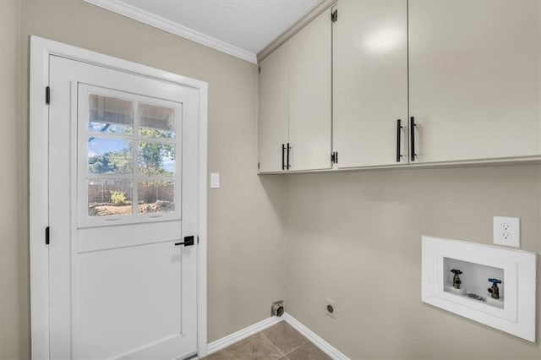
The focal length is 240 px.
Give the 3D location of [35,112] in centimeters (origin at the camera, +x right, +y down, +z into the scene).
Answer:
(-127, -36, 131)

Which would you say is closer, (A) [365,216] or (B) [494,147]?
(B) [494,147]

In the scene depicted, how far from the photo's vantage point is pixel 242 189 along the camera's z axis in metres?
2.12

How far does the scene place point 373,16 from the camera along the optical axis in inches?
49.9

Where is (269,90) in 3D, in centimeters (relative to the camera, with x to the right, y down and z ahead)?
(-1, -76, 207)

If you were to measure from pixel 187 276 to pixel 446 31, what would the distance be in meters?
2.08

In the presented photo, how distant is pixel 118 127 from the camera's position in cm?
157

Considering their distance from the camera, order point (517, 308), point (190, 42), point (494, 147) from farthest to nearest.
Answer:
point (190, 42) → point (517, 308) → point (494, 147)

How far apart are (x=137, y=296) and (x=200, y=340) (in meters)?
0.62

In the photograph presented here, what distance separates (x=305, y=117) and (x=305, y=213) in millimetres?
863

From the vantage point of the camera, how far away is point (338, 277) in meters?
1.86

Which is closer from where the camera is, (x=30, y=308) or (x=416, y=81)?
(x=416, y=81)

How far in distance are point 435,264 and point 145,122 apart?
199 centimetres

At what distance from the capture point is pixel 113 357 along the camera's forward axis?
156 centimetres

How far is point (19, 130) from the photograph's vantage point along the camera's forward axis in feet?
4.17

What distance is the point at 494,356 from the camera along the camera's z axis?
1.12 m

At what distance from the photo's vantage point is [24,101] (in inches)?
50.8

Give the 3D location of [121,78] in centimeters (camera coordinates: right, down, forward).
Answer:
(-97, -66, 158)

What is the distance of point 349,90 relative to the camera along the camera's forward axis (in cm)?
139

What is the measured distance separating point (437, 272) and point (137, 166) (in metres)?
1.92

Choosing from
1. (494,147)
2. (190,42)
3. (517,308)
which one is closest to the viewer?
(494,147)

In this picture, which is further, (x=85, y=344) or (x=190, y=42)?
(x=190, y=42)

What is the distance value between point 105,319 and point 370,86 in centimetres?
211
